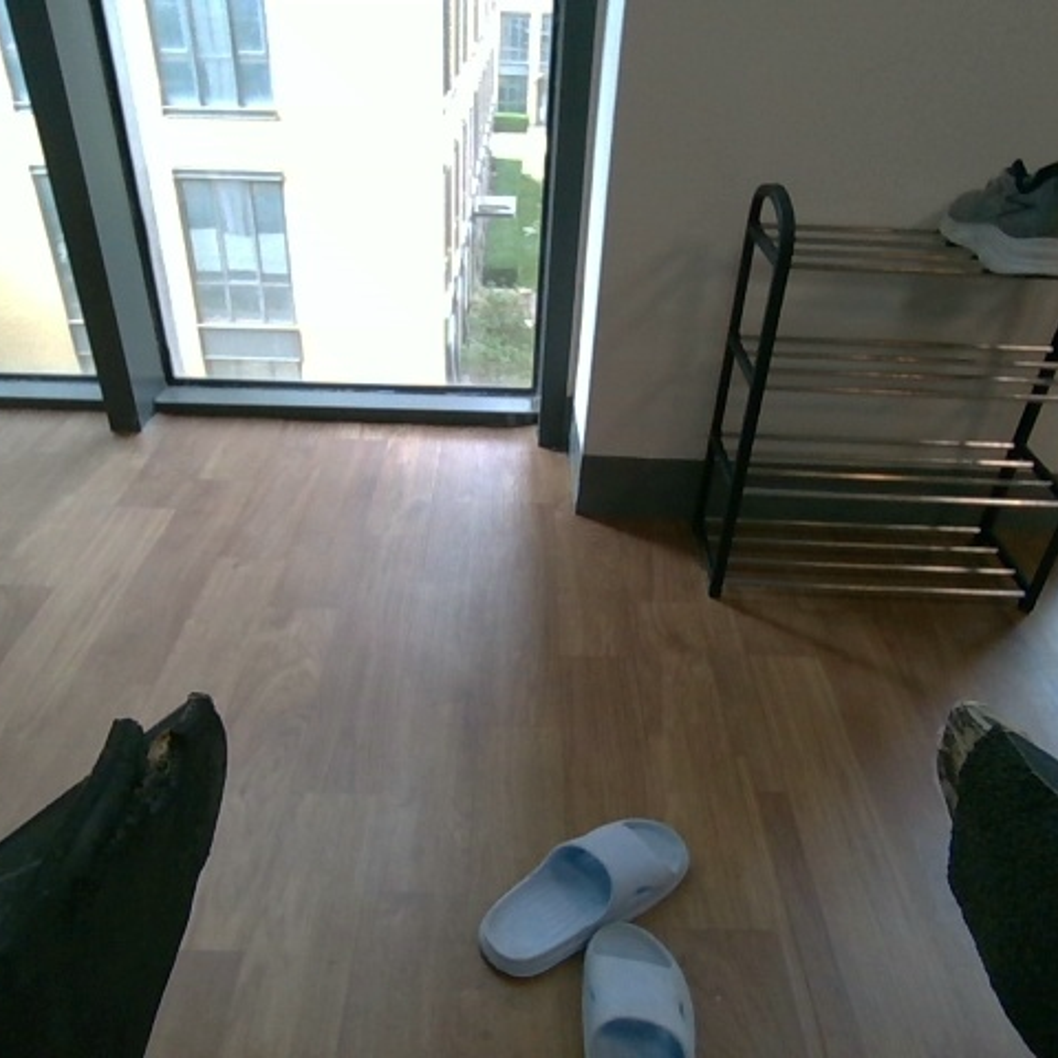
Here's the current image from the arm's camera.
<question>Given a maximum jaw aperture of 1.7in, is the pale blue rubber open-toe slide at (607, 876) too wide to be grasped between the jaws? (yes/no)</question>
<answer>yes</answer>
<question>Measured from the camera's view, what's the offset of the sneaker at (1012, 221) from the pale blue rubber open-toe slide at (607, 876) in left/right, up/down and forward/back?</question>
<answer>19.2in right / 26.3in up / 7.9in forward</answer>
